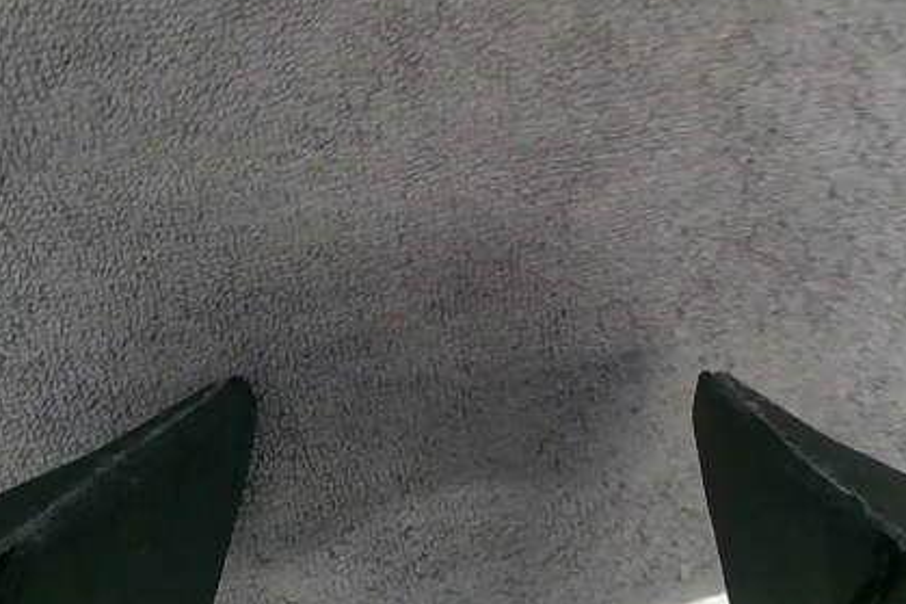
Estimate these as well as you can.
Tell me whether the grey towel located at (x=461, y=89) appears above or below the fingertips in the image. above
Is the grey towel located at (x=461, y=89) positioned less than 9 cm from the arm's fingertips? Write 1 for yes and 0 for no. 1
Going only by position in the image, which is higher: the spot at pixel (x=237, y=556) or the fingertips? the fingertips
